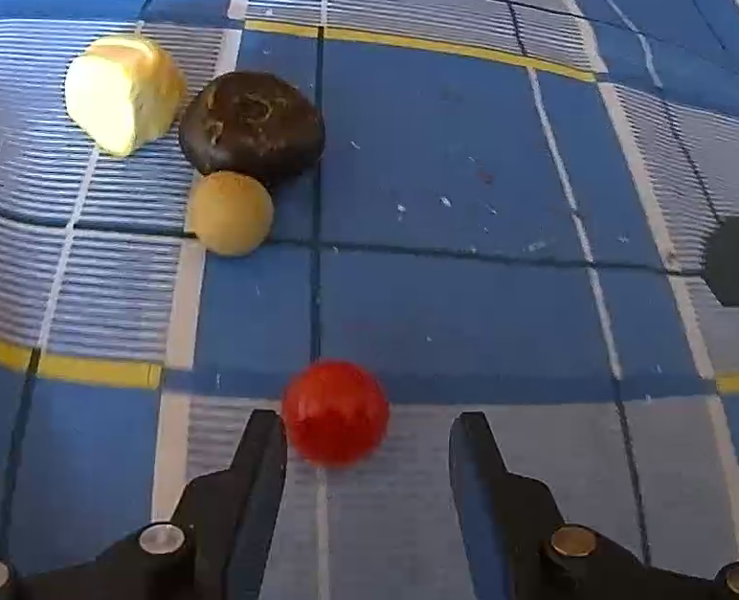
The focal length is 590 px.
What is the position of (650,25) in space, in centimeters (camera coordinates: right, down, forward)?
(16.9, -16.2, 29.5)

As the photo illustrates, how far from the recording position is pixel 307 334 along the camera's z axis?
0.17 meters

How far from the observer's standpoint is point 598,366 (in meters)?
0.18

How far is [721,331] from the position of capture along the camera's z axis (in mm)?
193

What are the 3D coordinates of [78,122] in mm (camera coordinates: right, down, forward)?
(-101, -61, 180)

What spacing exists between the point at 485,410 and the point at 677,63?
0.24 m

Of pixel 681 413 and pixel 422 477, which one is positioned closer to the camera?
pixel 422 477

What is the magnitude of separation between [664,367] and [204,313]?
149 millimetres

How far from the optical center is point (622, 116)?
243 millimetres

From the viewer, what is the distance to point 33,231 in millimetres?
160

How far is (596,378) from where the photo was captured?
6.87 inches

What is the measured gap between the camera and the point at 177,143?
189mm

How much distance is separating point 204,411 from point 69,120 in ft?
0.39

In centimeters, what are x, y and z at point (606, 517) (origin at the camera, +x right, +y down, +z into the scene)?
(6.8, 6.3, 15.2)

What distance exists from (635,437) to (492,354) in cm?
5.3

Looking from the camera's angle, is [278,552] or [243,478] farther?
[278,552]

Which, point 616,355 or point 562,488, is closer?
point 562,488

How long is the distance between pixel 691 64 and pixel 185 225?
0.29 metres

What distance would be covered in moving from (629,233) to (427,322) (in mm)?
95

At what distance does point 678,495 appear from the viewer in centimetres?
15.8

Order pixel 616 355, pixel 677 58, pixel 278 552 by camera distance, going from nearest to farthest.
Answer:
pixel 278 552 < pixel 616 355 < pixel 677 58

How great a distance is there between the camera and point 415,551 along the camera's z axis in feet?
0.46

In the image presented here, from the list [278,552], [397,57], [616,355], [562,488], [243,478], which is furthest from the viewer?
[397,57]
